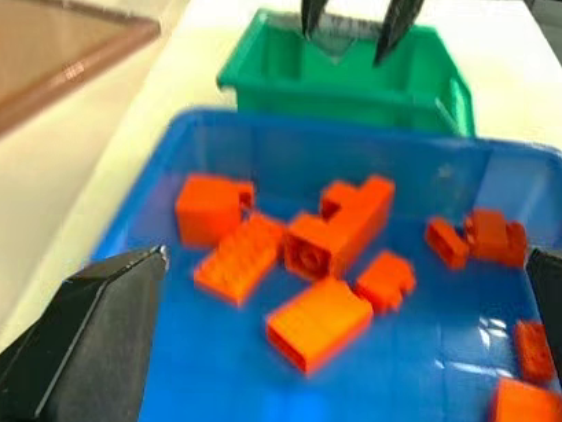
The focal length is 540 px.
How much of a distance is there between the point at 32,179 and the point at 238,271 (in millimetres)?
167

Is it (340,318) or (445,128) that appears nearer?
(340,318)

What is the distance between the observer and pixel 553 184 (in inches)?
11.41

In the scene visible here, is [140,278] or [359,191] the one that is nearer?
[140,278]

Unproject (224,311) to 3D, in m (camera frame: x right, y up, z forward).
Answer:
(-0.027, -0.049, 0.266)

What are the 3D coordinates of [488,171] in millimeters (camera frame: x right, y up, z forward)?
(119, 23, 307)

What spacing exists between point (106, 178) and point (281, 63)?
0.178 metres

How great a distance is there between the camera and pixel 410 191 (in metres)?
0.320

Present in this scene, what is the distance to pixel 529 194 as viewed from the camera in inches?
12.02

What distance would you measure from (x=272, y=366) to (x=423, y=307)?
0.276 ft

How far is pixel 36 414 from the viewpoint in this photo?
0.189 ft

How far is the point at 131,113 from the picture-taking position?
1.400 feet

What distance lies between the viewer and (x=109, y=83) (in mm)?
463

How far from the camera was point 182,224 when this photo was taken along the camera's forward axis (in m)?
0.294

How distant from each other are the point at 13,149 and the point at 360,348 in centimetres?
27.8

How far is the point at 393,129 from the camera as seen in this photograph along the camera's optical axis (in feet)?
1.033

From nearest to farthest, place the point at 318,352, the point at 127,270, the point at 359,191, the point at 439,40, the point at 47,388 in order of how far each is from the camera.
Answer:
the point at 47,388
the point at 127,270
the point at 318,352
the point at 359,191
the point at 439,40

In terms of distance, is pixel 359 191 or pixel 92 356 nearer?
pixel 92 356

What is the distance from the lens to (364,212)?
0.292 m

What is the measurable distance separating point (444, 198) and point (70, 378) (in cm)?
28.4

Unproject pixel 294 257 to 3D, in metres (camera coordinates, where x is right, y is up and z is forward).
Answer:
(0.007, -0.025, 0.286)

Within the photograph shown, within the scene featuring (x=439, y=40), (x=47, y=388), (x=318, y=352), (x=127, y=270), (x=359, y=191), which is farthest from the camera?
(x=439, y=40)

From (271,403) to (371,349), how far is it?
0.055 meters
